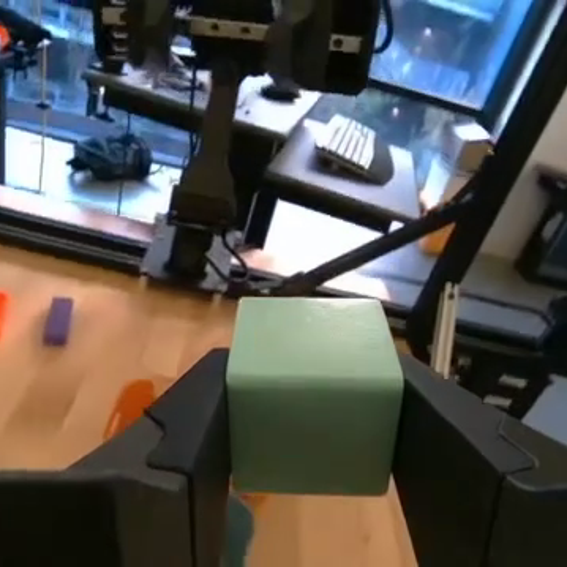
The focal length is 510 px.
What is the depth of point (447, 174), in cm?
341.1
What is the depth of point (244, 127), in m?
1.092
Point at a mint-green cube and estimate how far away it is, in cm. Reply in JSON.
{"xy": [311, 368], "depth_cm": 8.9}
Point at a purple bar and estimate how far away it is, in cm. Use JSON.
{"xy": [59, 316], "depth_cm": 60.6}
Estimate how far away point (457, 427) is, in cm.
7.0
